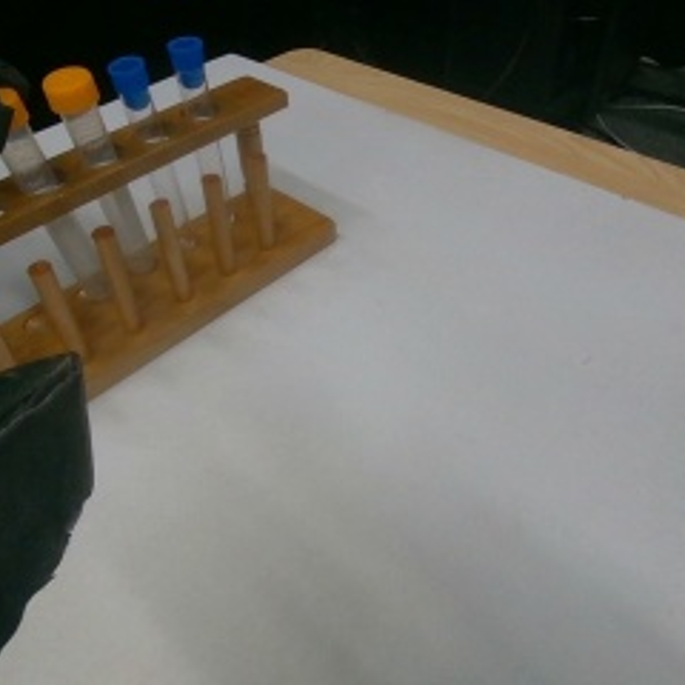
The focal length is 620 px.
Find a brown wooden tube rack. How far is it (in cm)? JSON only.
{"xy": [258, 232], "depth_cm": 34.8}
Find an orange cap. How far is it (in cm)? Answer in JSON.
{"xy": [69, 87], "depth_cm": 25.7}
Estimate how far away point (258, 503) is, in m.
0.26
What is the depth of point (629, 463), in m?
0.26
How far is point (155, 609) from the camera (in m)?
0.23
